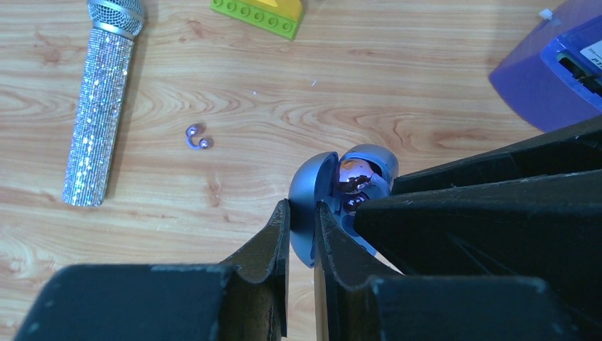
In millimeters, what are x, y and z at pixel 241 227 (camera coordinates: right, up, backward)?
(-71, -59, -338)

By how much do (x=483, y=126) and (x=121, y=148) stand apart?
393mm

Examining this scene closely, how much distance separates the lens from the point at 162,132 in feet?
1.135

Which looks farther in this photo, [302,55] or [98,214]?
[98,214]

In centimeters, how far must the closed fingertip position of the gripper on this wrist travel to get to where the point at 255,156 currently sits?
19.4

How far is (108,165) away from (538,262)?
387 millimetres

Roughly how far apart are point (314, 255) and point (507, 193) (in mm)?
87

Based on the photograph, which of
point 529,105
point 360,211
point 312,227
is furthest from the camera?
point 529,105

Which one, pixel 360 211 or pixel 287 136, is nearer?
pixel 360 211

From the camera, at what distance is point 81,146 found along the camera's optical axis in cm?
31.8

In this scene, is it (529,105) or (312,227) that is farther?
(529,105)

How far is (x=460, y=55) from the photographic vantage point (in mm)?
300

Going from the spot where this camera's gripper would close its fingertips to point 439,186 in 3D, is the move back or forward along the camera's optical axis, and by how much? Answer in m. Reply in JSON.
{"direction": "back", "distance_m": 0.040}

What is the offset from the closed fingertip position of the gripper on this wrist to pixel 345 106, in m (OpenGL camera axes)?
(0.041, 0.087, -0.168)

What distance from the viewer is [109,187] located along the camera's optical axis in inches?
14.08

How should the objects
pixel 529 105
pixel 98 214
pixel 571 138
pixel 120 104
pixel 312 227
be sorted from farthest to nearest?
pixel 98 214, pixel 120 104, pixel 529 105, pixel 312 227, pixel 571 138

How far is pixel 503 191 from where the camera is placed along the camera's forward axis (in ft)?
0.237

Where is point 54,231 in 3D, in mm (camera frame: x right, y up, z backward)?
(-308, -71, -370)

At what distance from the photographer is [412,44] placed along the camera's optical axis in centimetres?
30.5

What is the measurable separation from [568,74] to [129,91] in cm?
41.9

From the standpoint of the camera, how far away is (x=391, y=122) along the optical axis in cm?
31.1

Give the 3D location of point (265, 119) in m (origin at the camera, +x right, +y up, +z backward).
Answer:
(-0.044, 0.058, -0.329)

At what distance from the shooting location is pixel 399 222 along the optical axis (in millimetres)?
94

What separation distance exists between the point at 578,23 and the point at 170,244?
1.368 ft

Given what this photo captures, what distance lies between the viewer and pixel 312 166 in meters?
0.134

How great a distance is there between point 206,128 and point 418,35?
9.50 inches

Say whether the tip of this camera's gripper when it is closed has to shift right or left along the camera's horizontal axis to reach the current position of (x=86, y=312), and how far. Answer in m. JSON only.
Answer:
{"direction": "left", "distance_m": 0.021}
